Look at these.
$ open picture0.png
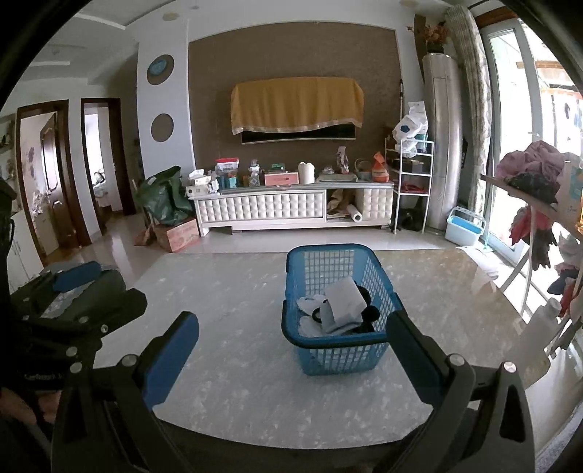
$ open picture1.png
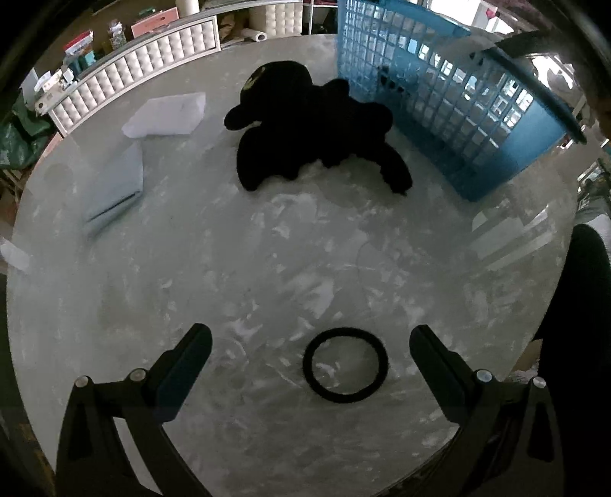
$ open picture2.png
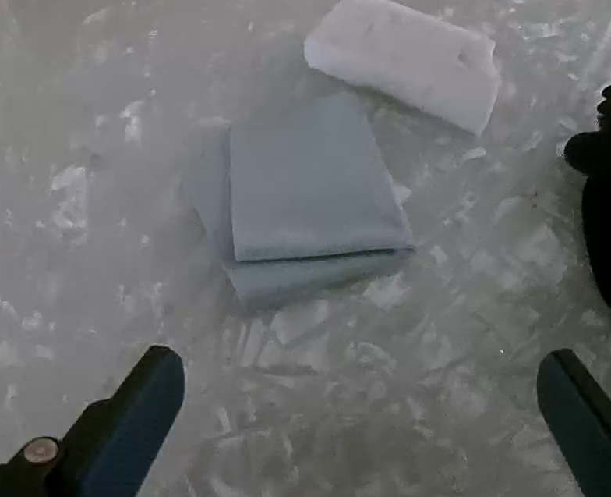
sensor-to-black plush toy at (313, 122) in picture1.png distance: 15 centimetres
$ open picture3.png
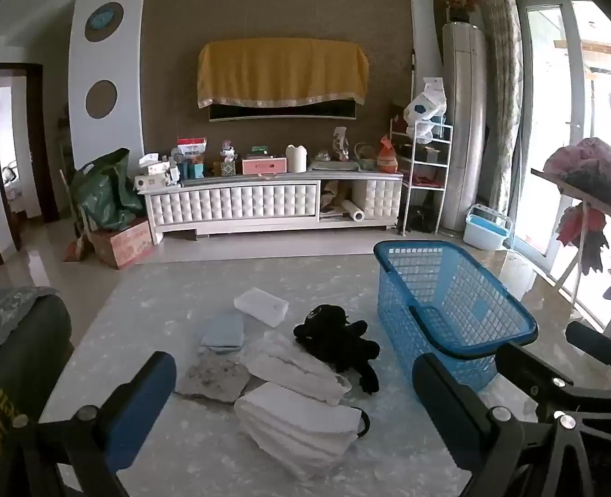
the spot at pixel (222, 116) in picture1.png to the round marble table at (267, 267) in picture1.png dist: 16 centimetres
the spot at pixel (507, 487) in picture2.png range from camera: 15 centimetres
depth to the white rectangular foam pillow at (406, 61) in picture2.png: 22 centimetres
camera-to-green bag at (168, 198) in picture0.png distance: 163 centimetres
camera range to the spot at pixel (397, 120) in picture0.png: 171 centimetres
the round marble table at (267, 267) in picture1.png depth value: 14 centimetres
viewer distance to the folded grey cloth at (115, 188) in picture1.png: 14 centimetres
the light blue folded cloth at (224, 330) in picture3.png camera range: 45 centimetres
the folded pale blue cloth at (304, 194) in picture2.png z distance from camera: 20 centimetres
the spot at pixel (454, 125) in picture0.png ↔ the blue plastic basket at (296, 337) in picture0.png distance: 208 centimetres
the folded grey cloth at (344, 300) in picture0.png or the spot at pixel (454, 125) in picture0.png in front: the folded grey cloth at (344, 300) in picture0.png
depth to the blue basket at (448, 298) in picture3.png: 48 centimetres
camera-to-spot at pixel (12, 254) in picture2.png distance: 19 centimetres
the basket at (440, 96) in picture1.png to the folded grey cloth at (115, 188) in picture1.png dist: 28 centimetres
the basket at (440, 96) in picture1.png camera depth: 13 centimetres
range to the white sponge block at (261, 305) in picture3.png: 50 centimetres
